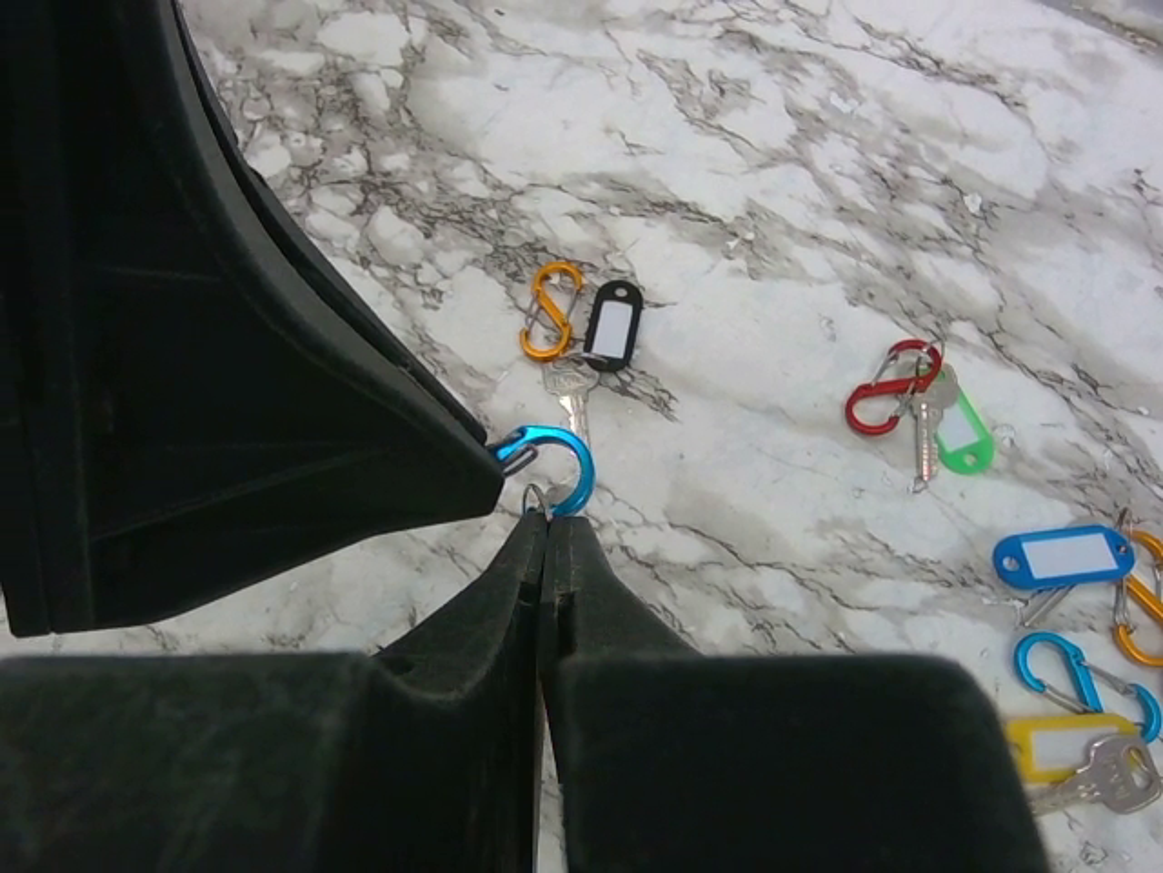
measured distance the blue tag at (1093, 553) to the metal key at (1120, 777): 0.078 metres
the green tag at (964, 437) est. width: 0.023 metres
the yellow tag at (1047, 744)/the red carabiner closer to camera: The yellow tag
